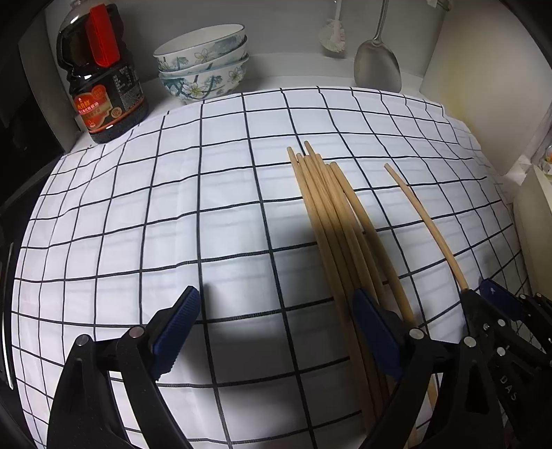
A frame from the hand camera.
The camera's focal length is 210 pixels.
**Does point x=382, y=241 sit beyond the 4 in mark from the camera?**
Yep

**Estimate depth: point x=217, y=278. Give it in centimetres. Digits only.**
12.7

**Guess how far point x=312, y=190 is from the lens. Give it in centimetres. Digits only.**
16.2

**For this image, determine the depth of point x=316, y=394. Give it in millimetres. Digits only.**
91

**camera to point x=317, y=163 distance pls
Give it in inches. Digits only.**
7.1

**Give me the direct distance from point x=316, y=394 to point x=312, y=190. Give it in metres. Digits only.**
0.142

